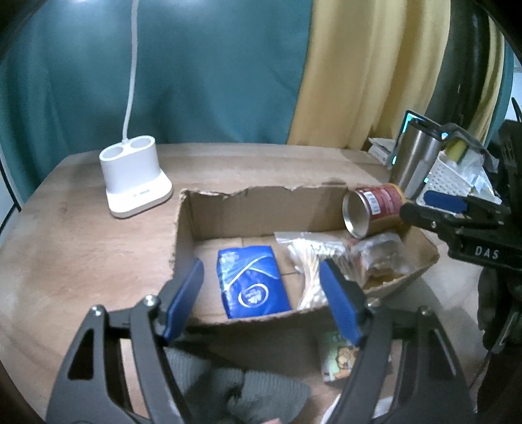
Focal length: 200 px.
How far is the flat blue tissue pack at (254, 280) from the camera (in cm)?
17.5
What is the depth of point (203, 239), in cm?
21.6
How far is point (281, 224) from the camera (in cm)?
22.7
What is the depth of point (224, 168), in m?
0.348
